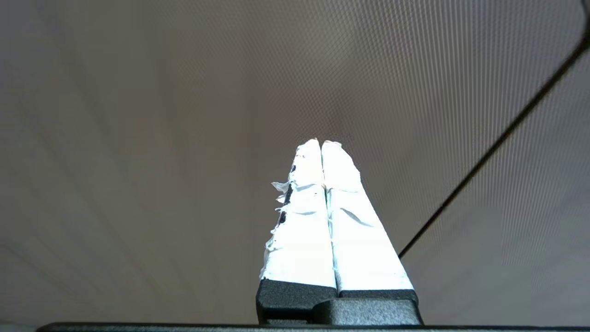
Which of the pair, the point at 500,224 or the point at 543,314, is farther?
the point at 543,314

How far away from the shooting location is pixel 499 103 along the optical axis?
0.446ft

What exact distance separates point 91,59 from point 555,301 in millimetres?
413

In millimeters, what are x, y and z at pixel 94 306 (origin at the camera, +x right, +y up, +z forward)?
(-349, -240, 514)

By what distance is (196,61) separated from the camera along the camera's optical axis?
0.140 m

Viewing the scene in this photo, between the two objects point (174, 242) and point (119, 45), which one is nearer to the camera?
point (119, 45)

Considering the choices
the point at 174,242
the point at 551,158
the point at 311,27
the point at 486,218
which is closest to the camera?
the point at 311,27

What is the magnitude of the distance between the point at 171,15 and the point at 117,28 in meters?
0.028

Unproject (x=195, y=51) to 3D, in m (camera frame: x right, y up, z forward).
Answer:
(-0.046, 0.053, 0.136)

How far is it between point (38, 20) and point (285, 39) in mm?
111

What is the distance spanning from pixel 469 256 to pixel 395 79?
17.1cm

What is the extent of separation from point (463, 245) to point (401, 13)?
0.179 m

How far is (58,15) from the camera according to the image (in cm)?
13.0

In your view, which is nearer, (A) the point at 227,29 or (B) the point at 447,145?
(A) the point at 227,29

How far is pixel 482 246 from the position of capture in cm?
21.8

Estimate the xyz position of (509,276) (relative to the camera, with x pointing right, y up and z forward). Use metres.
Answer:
(0.182, -0.092, 0.251)

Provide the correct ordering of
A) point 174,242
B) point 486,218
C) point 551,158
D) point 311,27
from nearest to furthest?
point 311,27 < point 551,158 < point 486,218 < point 174,242

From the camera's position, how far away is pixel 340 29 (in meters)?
0.120

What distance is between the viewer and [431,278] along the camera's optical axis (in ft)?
0.892

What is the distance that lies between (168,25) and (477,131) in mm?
153

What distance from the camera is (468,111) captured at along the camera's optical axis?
14.2 centimetres

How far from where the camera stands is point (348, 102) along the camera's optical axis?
0.148m

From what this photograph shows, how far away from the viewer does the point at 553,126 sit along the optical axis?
0.131m
